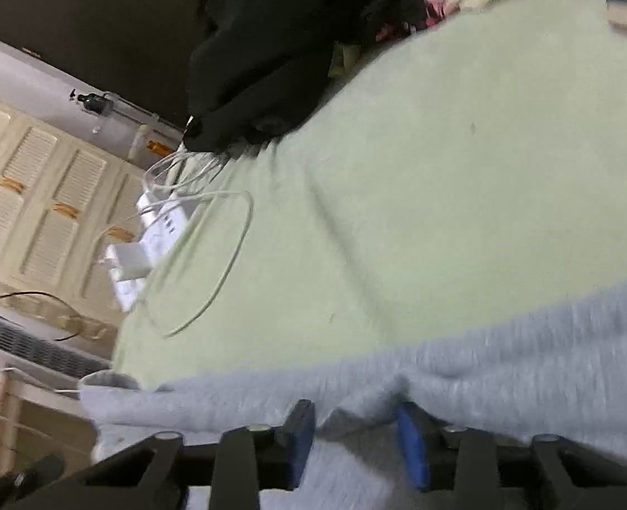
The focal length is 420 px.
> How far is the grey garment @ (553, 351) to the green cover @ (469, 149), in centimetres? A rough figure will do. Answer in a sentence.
Between the grey garment @ (553, 351) and the green cover @ (469, 149), the distance is 13 centimetres.
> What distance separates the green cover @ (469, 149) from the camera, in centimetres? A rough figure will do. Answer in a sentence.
Along the camera's viewing axis, the green cover @ (469, 149) is 20 centimetres out.
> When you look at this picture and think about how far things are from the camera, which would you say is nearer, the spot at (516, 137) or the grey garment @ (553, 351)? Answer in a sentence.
Measured from the camera, the closer of the spot at (516, 137) and the grey garment @ (553, 351) is the grey garment @ (553, 351).
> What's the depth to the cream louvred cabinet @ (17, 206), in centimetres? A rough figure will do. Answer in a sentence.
The cream louvred cabinet @ (17, 206) appears at a camera distance of 130 centimetres.
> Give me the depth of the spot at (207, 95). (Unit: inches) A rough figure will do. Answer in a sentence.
Along the camera's viewing axis, the spot at (207, 95) is 17 inches out.
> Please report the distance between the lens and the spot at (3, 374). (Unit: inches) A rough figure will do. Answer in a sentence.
The range from the camera to the spot at (3, 374) is 39 inches.
